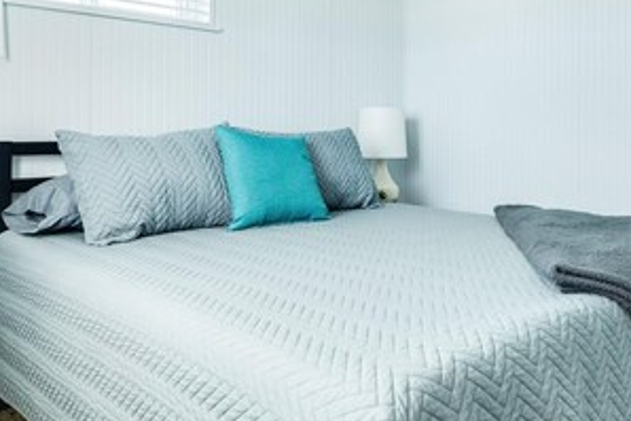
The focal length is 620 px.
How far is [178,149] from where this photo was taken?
8.51ft

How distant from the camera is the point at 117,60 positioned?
9.42 ft

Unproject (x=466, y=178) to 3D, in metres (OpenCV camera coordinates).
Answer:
(0.91, -0.19, 3.61)

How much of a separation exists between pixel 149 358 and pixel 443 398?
704 mm

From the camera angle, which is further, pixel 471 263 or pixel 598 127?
pixel 598 127

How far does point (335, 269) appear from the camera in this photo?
177cm

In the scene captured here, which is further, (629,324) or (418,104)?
(418,104)

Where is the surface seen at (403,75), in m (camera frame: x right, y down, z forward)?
(0.57, -0.88, 3.93)

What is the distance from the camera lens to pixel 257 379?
3.75 feet

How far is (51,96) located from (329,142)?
1.15 metres

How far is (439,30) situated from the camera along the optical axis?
366 centimetres

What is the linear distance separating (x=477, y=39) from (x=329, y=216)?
150cm

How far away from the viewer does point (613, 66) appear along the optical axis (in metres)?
2.77

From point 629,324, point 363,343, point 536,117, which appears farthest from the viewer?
point 536,117

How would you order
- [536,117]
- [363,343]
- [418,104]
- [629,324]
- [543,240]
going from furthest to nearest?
[418,104] > [536,117] > [543,240] > [629,324] > [363,343]

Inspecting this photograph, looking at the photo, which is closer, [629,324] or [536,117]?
[629,324]

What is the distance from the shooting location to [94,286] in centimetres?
184

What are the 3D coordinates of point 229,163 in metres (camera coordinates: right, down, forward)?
(-0.32, -0.20, 2.62)

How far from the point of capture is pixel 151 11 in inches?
117

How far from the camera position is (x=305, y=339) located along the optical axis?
4.00 feet

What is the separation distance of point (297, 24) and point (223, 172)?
3.90 feet

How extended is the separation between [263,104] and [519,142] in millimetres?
1397

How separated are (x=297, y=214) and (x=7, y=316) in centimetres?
99
